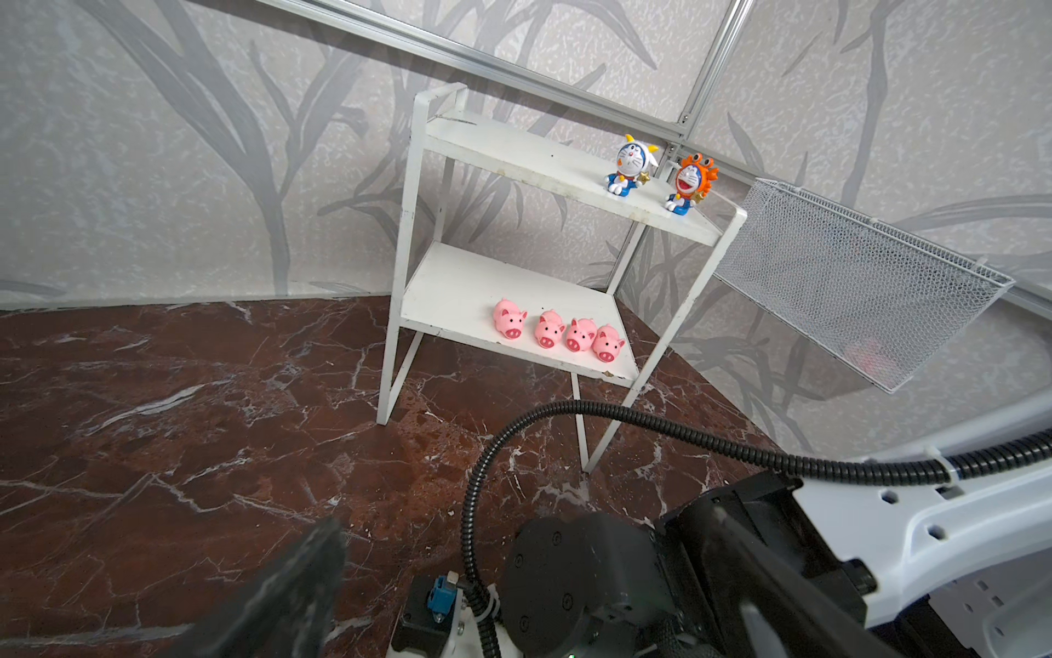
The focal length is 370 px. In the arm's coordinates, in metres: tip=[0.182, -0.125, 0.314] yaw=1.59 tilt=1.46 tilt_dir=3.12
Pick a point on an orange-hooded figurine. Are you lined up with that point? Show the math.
Orange-hooded figurine: pixel (691, 182)
Where the gripper would land if it went straight down: below the image
Gap right in the image ≈ 0.148 m
Gap up in the image ≈ 0.298 m
Image right, in the arm's axes = (cos(yaw), sin(yaw)) = (cos(1.59), sin(1.59)) = (-0.019, 1.000)
Image up, in the arm's axes = (-sin(yaw), cos(yaw)) = (-1.000, -0.019)
Move = gap right · image right + gap up · image up = 0.148 · (-0.019, 1.000) + 0.298 · (-1.000, -0.019) = (-0.301, 0.142) m
Goal = tip + move = (0.182, -0.125) + (-0.301, 0.142) = (-0.119, 0.017) m
Distance to move = √((-0.301)² + 0.142²) = 0.333 m
Lined up (within 0.02 m)? 0.333 ≥ 0.02, so no
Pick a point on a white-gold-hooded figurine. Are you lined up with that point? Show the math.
White-gold-hooded figurine: pixel (628, 166)
Where the gripper would land if it went straight down: below the image
Gap right in the image ≈ 0.086 m
Gap up in the image ≈ 0.294 m
Image right, in the arm's axes = (cos(yaw), sin(yaw)) = (cos(1.59), sin(1.59)) = (-0.019, 1.000)
Image up, in the arm's axes = (-sin(yaw), cos(yaw)) = (-1.000, -0.019)
Move = gap right · image right + gap up · image up = 0.086 · (-0.019, 1.000) + 0.294 · (-1.000, -0.019) = (-0.296, 0.080) m
Goal = tip + move = (0.182, -0.125) + (-0.296, 0.080) = (-0.114, -0.045) m
Distance to move = √((-0.296)² + 0.080²) = 0.307 m
Lined up (within 0.02 m)? 0.307 ≥ 0.02, so no
